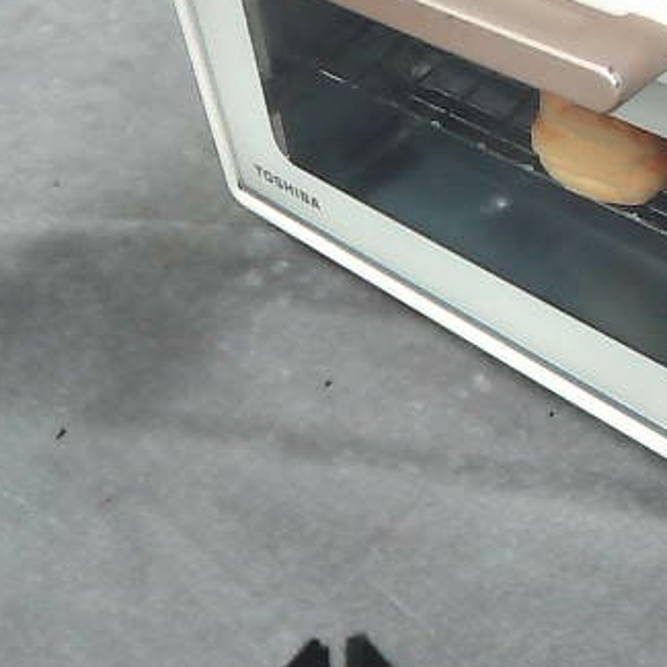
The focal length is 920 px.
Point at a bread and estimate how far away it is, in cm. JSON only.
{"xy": [600, 157], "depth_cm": 29.9}
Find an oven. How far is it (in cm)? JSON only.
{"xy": [386, 132], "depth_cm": 45.7}
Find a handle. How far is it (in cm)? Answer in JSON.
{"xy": [565, 48], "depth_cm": 22.3}
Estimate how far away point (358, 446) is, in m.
0.40
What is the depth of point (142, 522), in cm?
38.8
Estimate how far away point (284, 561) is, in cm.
37.0
